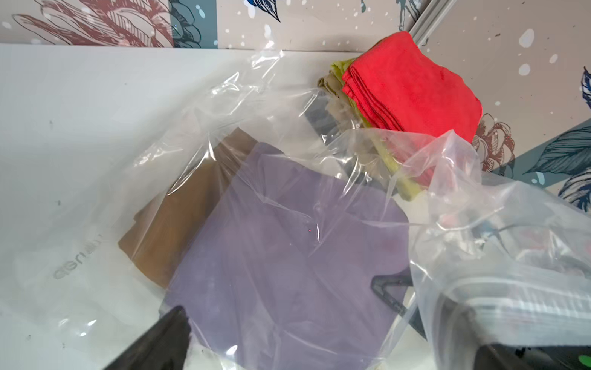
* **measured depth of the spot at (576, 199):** 50.0 centimeters
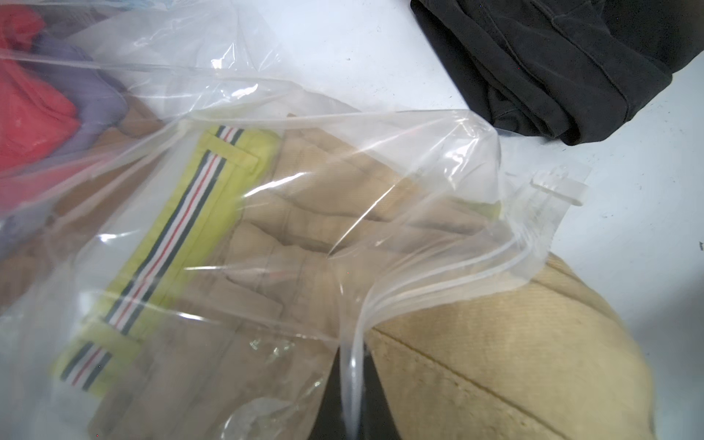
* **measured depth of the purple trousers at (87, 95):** 20.8 centimeters
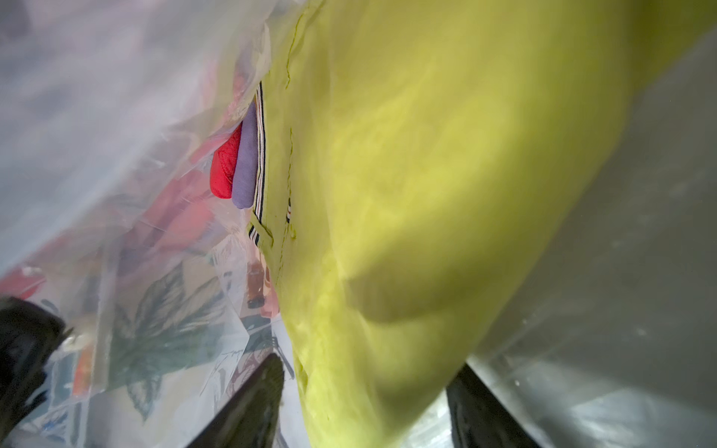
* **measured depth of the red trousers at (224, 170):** 39.9 centimeters
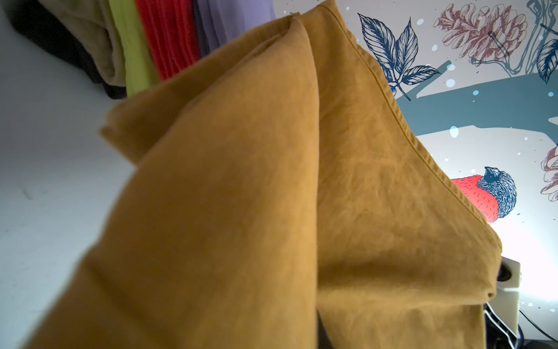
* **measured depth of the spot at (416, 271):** 12.8 centimeters
